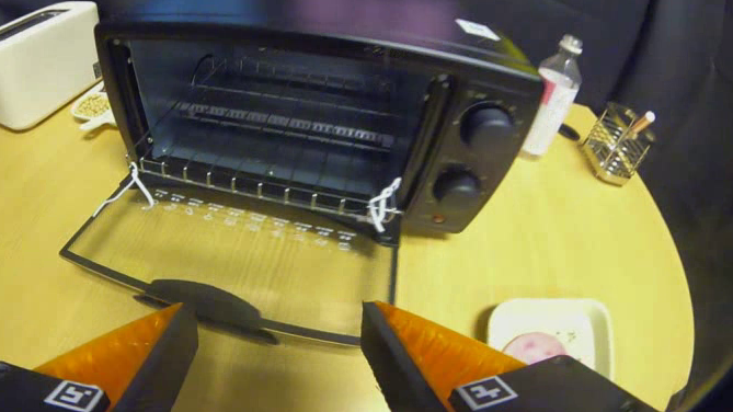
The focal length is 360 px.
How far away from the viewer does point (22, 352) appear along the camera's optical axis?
0.168 meters

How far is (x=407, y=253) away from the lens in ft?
1.114

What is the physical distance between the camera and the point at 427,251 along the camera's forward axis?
0.346 m

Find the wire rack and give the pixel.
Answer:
(278,130)

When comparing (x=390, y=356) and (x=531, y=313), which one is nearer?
(x=390, y=356)

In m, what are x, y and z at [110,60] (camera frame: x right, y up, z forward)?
(-0.191, 0.126, 0.201)

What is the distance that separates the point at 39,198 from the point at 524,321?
0.516 meters

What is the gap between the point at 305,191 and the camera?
0.312m

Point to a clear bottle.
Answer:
(553, 93)

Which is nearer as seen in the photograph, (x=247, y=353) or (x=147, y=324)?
(x=147, y=324)

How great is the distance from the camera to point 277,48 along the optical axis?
0.199 m

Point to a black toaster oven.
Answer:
(322, 100)

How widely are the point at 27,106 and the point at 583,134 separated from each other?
0.926 m

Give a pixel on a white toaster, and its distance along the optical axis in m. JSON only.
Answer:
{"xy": [35, 61], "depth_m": 0.280}

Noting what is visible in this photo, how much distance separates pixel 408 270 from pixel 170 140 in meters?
0.278

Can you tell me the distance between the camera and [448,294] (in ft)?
1.034

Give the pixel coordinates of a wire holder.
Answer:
[618,144]

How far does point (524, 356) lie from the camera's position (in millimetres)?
264

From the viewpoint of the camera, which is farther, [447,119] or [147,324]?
[447,119]

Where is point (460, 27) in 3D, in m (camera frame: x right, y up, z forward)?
(0.089, 0.165, 0.262)

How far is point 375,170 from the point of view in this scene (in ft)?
1.174

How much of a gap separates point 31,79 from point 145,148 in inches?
9.99

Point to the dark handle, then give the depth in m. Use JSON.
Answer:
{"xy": [207, 302], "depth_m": 0.249}
